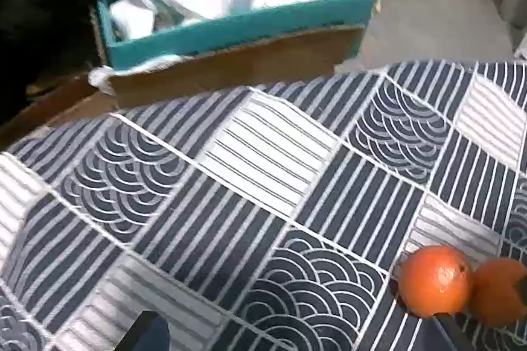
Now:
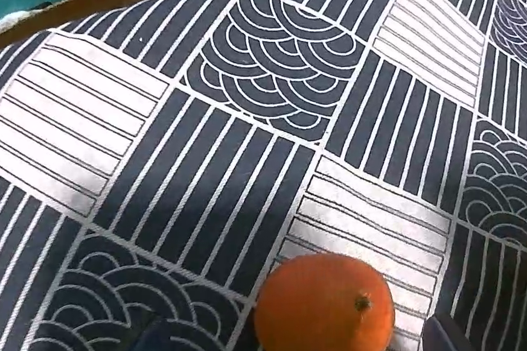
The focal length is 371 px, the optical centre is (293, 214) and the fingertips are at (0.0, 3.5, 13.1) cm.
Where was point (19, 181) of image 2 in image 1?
[237, 189]
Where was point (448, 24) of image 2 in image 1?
[503, 108]
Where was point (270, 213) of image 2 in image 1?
[399, 225]
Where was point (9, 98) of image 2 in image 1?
[229, 132]
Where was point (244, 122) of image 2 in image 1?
[383, 170]
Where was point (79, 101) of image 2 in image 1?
[280, 143]
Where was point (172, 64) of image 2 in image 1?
[340, 128]
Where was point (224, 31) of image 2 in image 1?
[369, 110]
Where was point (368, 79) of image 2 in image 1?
[453, 147]
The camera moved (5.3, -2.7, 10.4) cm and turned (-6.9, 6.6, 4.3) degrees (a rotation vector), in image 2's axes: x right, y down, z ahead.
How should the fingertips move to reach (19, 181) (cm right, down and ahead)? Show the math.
Match in image 1: (237, 189)
Lens distortion: too large to triangulate
Depth by eye ≈ 12.9 cm
Right of the camera ≈ -12.0 cm
Down from the camera ≈ -1.4 cm
From the fingertips = (right, down, depth) - fingertips = (-12.0, -1.4, 12.9) - (0.0, 3.5, 13.1) = (-12.0, -4.9, -0.2) cm
If I closed now, would that point be between the fingertips? no
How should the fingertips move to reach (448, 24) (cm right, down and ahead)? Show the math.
Match in image 1: (503, 108)
Lens distortion: too large to triangulate
Depth by eye ≈ 20.2 cm
Right of the camera ≈ 10.0 cm
Down from the camera ≈ -12.3 cm
From the fingertips = (right, down, depth) - fingertips = (10.0, -12.3, 20.2) - (0.0, 3.5, 13.1) = (10.0, -15.8, 7.1) cm
If I closed now, would that point be between the fingertips? no
